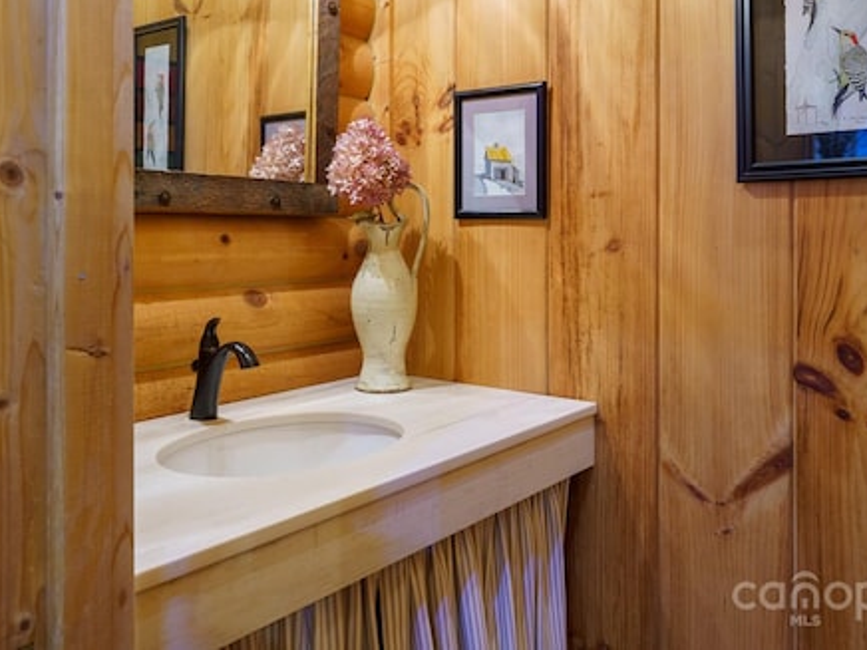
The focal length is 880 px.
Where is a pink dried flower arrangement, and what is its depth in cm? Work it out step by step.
Pixel: (368, 167)
Edge pixels: (352, 122), (382, 217)
Size in pixels = sqrt((382 - 352)^2 + (217 - 122)^2) = 100 px
Real size ≈ 20.0 cm
Distance = focal length * real size / size in pixels = 880 * 20.0 / 100 = 176.0 cm
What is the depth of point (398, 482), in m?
1.269
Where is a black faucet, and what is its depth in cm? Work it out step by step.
Pixel: (215, 368)
Edge pixels: (197, 418), (221, 319)
Size in pixels = sqrt((221 - 197)^2 + (418 - 319)^2) = 102 px
Real size ≈ 18.1 cm
Distance = focal length * real size / size in pixels = 880 * 18.1 / 102 = 156.2 cm
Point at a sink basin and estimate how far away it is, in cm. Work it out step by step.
Pixel: (279, 446)
Edge pixels: (156, 458), (402, 432)
Size in pixels = sqrt((402 - 156)^2 + (458 - 432)^2) = 247 px
Real size ≈ 45.2 cm
Distance = focal length * real size / size in pixels = 880 * 45.2 / 247 = 161.0 cm
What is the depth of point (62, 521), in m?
0.810
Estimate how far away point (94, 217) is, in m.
0.834
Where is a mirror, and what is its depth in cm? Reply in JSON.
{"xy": [229, 48], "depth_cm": 170.2}
